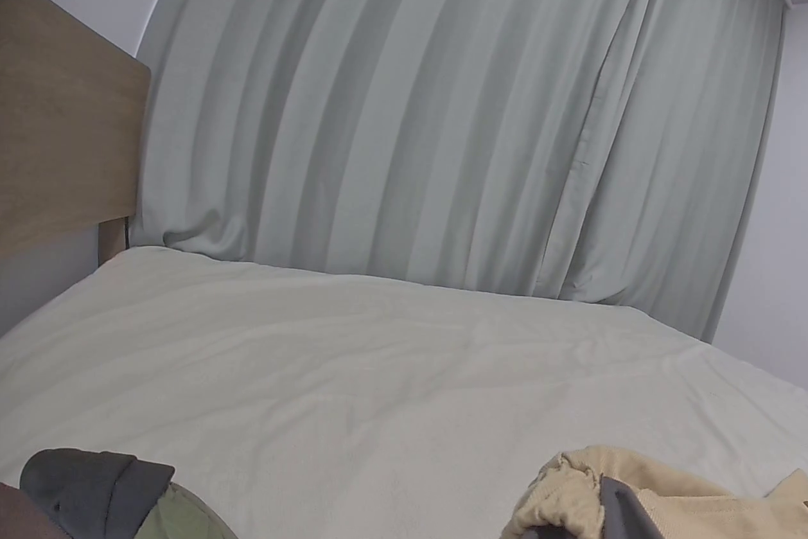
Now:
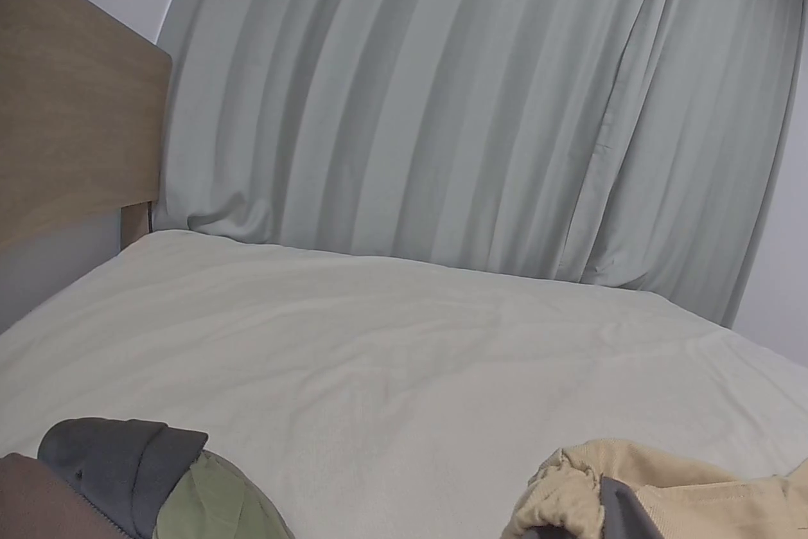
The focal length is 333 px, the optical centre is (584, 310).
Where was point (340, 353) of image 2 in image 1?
[307, 379]
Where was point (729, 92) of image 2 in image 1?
[708, 107]
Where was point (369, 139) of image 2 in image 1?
[344, 155]
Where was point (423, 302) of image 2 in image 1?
[395, 324]
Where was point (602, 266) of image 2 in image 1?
[580, 282]
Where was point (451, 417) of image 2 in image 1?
[415, 448]
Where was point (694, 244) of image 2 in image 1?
[673, 258]
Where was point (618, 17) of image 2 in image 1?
[597, 32]
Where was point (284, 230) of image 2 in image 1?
[259, 247]
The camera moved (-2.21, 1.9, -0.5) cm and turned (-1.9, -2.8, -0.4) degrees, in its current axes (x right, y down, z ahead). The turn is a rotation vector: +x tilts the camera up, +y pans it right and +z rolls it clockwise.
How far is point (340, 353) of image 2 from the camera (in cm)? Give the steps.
Match in image 1: (307, 379)
Lens distortion: too large to triangulate
Estimated depth ~ 37.2 cm
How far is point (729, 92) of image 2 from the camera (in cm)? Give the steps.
Match in image 1: (708, 107)
Lens distortion: too large to triangulate
Estimated depth ~ 146.9 cm
